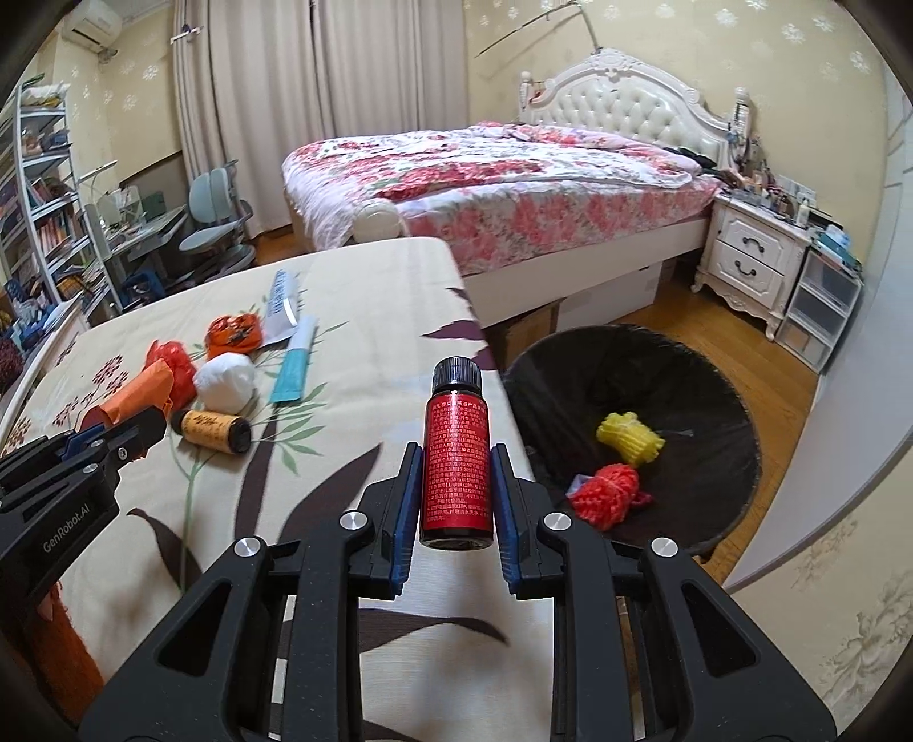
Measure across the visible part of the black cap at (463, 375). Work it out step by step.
Actual size ~ 1.9 cm
Opposite edges: (432, 375), (481, 376)
Size in the image = sqrt((481 - 432)**2 + (376 - 375)**2) = 49 px
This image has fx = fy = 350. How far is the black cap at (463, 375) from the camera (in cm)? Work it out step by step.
Depth = focal length * actual size / size in the image = 350 * 1.9 / 49 = 13.6 cm
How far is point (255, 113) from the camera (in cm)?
181.9
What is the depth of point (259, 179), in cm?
217.5
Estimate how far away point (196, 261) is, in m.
2.146
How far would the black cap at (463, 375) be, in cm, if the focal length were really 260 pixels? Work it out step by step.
Depth = focal length * actual size / size in the image = 260 * 1.9 / 49 = 10.1 cm
